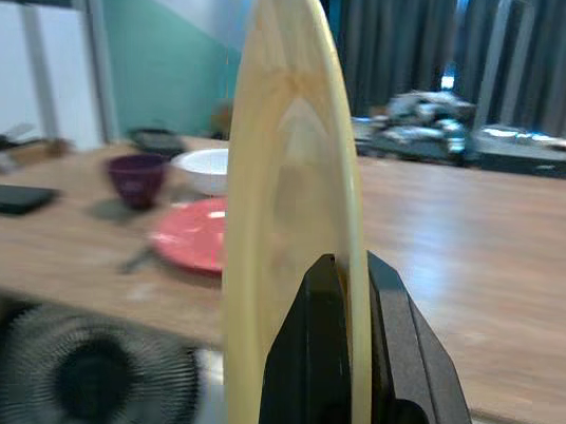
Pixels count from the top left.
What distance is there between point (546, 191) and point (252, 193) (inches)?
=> 31.1 inches
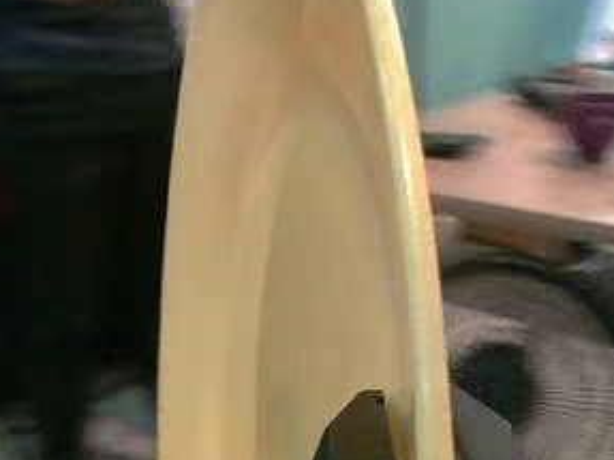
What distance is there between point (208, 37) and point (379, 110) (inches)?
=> 4.1 inches
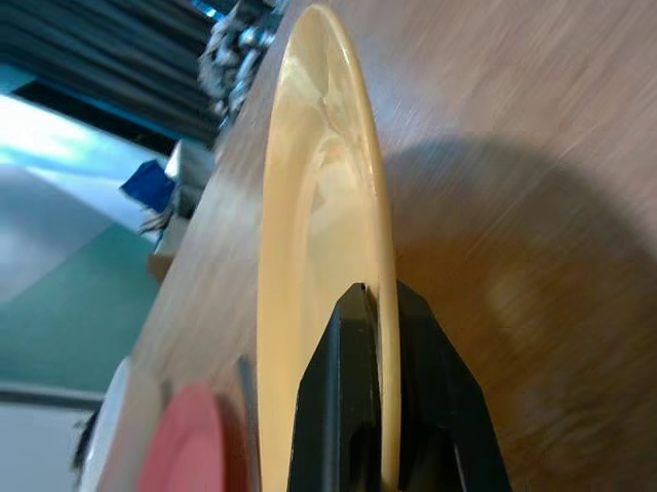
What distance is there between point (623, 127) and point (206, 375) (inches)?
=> 13.8 inches
